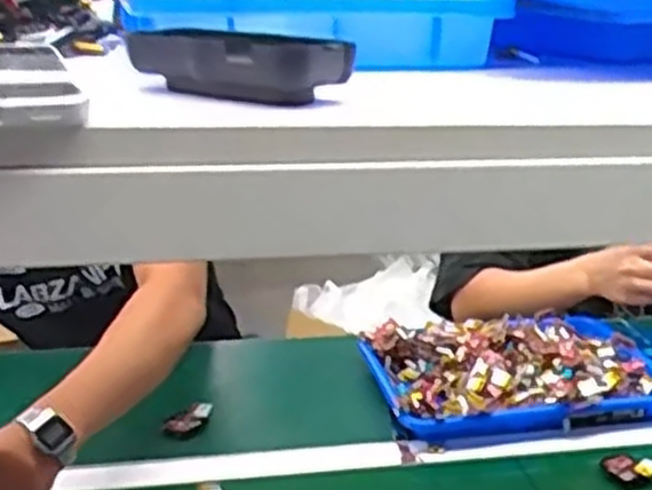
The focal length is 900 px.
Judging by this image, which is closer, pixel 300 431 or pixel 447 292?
pixel 300 431

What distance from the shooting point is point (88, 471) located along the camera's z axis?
862 millimetres

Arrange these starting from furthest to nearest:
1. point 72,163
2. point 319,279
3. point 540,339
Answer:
point 319,279 → point 540,339 → point 72,163

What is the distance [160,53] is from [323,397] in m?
0.761

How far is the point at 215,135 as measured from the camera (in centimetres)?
37.3

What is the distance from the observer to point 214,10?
0.490 metres

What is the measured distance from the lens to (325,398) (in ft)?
3.716

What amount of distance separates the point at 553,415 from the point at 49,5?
0.623 meters

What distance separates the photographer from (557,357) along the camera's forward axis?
1016mm

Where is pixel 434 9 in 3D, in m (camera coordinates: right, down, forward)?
(0.062, -0.134, 0.522)

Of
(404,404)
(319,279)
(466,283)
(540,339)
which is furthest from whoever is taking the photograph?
(319,279)

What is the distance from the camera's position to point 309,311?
2.471 metres

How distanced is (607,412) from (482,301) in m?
0.318

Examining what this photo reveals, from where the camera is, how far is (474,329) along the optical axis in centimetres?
107.0

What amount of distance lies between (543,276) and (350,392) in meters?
0.300

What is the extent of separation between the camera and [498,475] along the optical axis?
0.904 meters

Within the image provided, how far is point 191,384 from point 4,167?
78.4cm

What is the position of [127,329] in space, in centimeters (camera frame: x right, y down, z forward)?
(-19.3, 8.3, 88.9)

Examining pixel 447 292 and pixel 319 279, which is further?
pixel 319 279

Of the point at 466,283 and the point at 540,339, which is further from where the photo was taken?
the point at 466,283

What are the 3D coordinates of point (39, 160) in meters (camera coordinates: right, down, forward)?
(-0.111, -0.032, 0.360)

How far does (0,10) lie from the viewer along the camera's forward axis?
562 millimetres

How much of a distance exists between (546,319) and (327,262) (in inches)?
57.06
